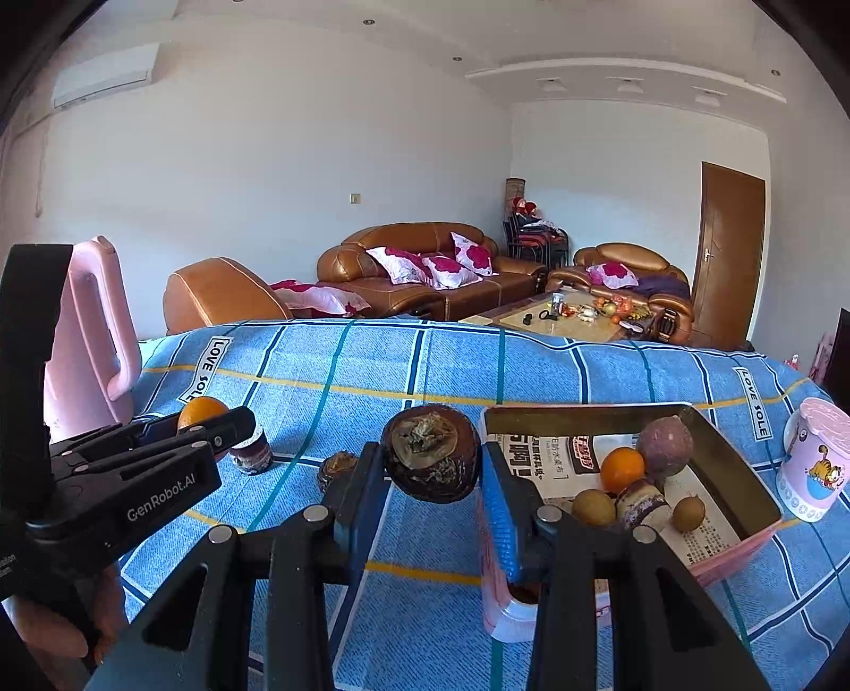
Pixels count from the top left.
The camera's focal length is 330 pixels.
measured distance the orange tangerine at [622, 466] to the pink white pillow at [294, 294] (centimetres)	139.1
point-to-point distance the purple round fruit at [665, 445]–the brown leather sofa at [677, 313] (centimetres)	302.9
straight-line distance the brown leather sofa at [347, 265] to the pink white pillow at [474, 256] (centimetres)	124.0
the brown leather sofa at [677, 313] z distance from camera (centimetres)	231.1
